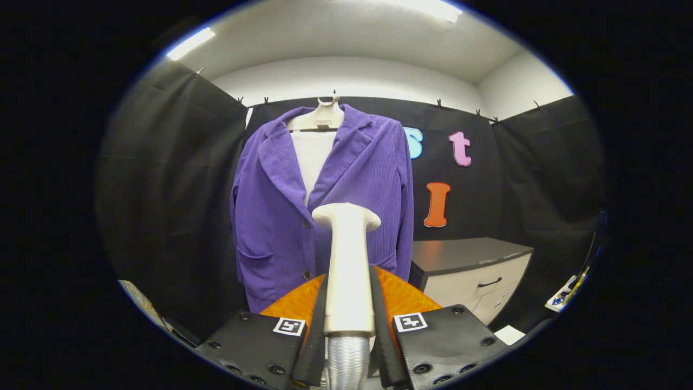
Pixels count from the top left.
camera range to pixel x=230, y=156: 97.0 centimetres
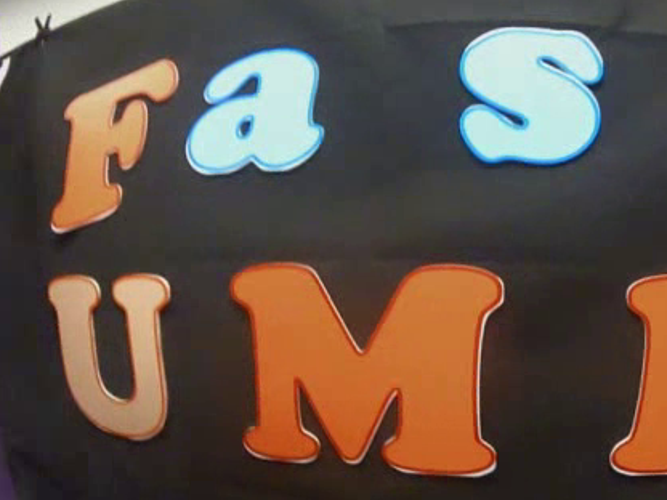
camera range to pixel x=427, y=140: 68.9 centimetres
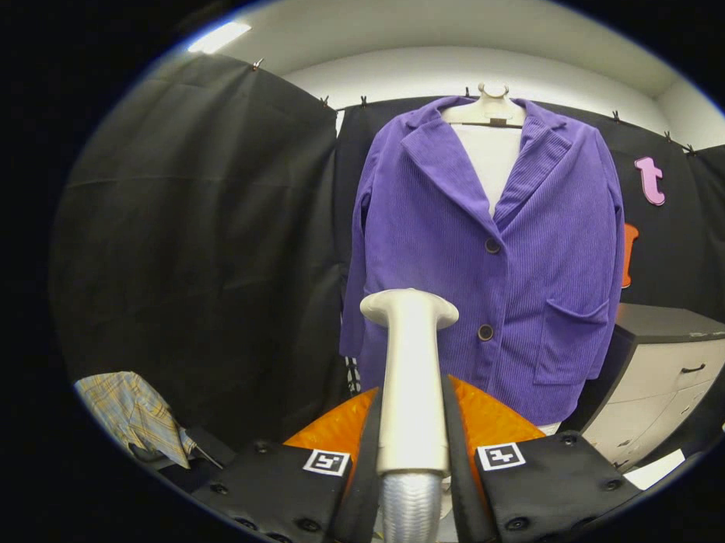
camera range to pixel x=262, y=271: 90.3 centimetres
